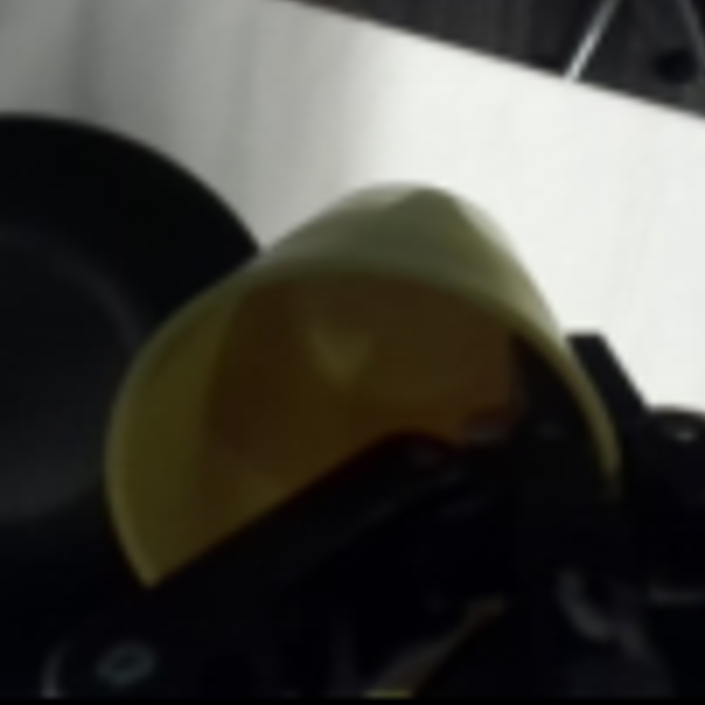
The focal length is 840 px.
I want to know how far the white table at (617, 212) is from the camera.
~0.427 metres
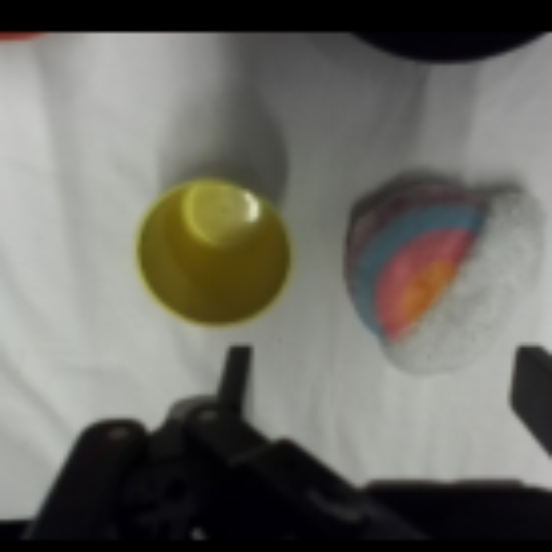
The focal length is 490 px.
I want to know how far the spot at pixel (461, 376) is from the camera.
~0.369 metres
